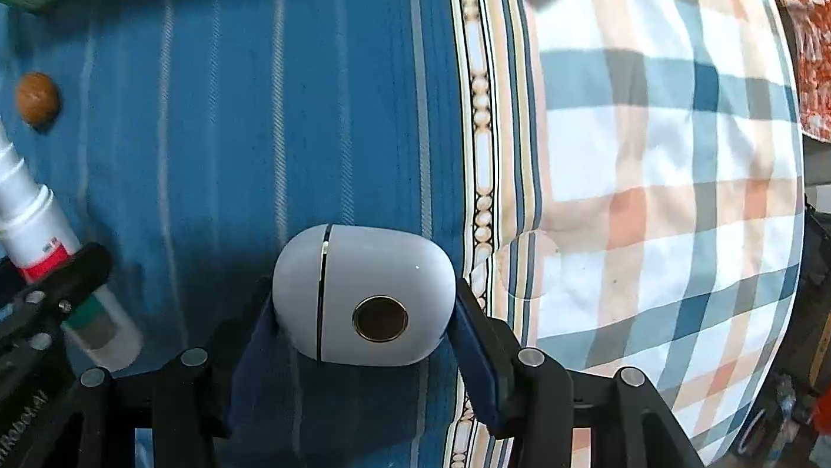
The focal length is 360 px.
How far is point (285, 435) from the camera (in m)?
0.171
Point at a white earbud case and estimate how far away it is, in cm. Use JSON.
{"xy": [364, 294], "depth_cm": 9.8}
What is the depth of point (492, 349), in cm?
7.9
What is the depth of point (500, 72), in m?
0.151
